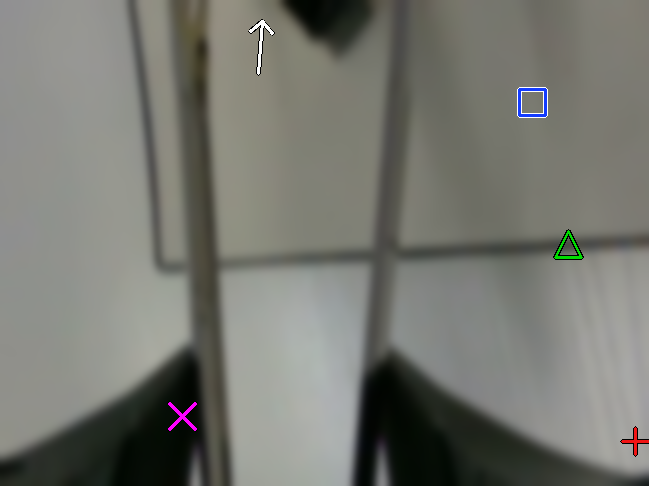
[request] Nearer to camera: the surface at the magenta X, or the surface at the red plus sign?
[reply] The surface at the magenta X.
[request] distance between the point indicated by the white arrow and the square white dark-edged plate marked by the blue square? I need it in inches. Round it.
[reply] 4 inches.
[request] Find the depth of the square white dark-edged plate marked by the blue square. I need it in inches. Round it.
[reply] 9 inches.
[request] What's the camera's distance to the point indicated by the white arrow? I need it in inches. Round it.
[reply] 10 inches.
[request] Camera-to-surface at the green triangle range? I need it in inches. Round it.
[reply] 9 inches.
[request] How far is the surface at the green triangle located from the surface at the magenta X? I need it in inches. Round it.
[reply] 7 inches.
